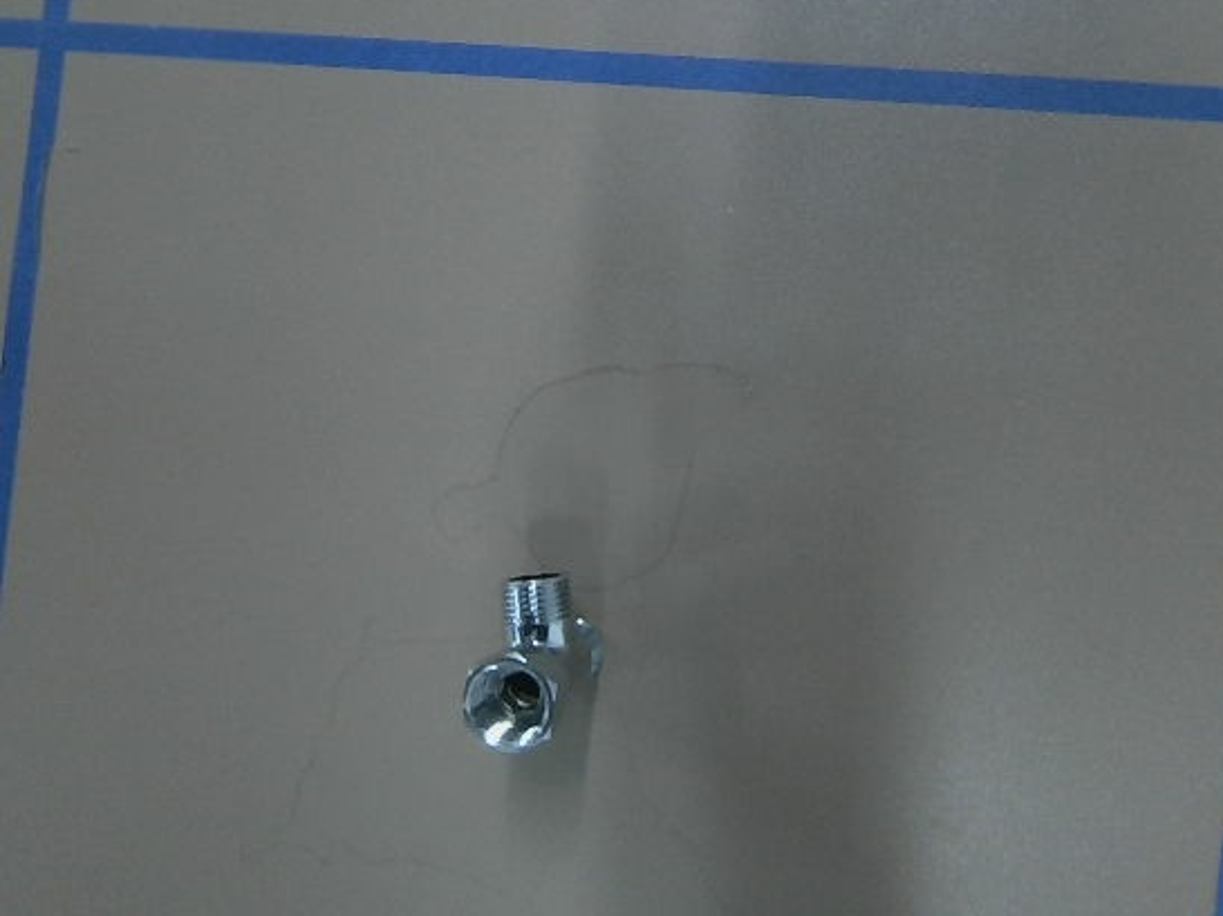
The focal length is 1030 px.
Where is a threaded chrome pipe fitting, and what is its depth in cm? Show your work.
Pixel: (516, 693)
Opposite edges: (502, 750), (568, 588)
Apparent size = √((568 − 502)² + (750 − 588)²) = 175 px
Physical size ≈ 4.8 cm
Depth = focal length × physical size ÷ apparent size = 1030 × 4.8 ÷ 175 = 28.3 cm
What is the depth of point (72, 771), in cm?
34.4
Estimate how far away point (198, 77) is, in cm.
34.3
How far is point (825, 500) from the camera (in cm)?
31.4
